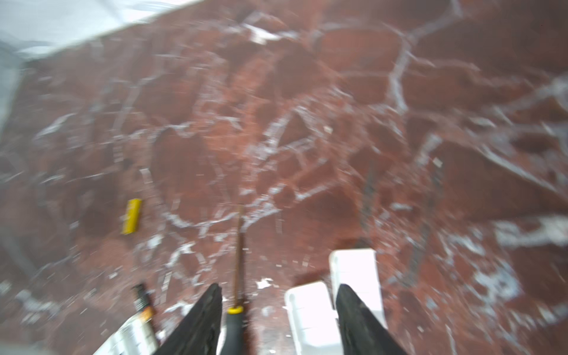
- offset to the screwdriver near [237, 332], gripper frame (cm): left: 3.5, down: 11.8, forward: 4.6
- lateral move to align with the yellow battery near [133, 207] (cm): left: 19.4
- the yellow battery near [133, 207] ahead of fingertips along the approach axis (cm): 16.9
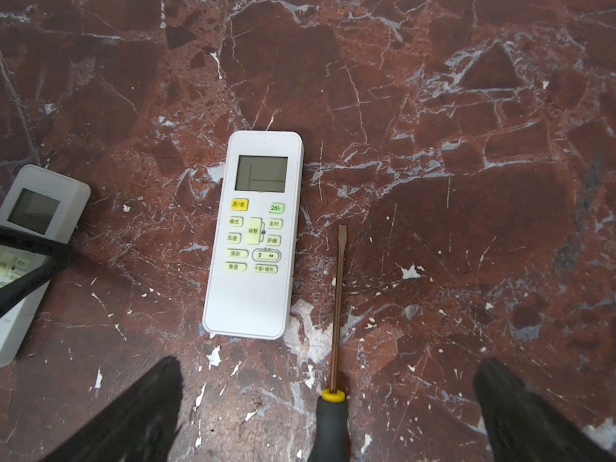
- lateral move to align with the white remote control near [253, 257] (cm): left: 4.5
- the white remote control near [253, 257] ahead of fingertips along the approach axis (cm): 9.7
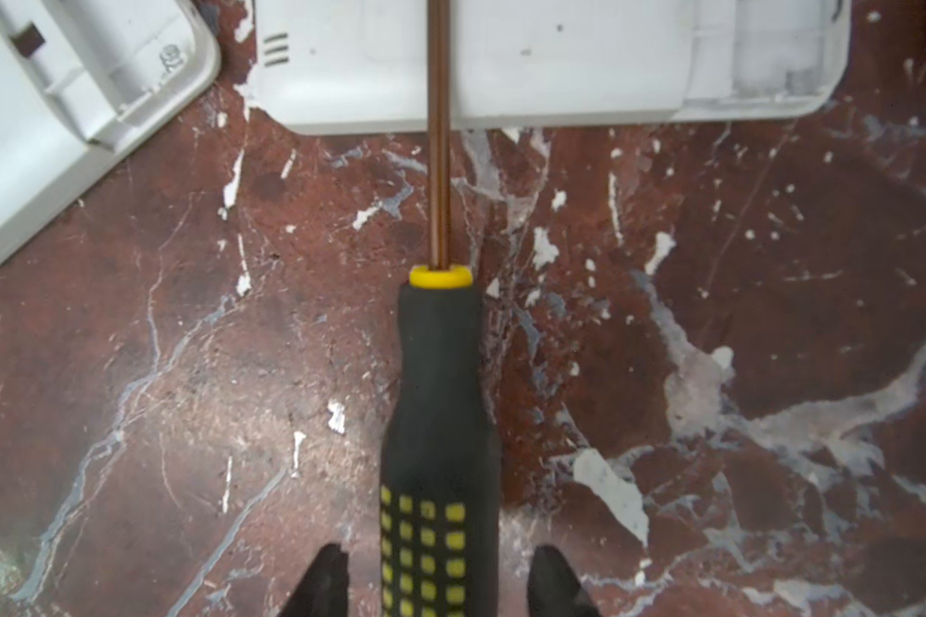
- lateral move to align with the black-and-yellow screwdriver handle near [443, 442] (cm): right: 0.3
- the black-and-yellow screwdriver handle near [443, 442] ahead of fingertips along the approach axis (cm): 1.4
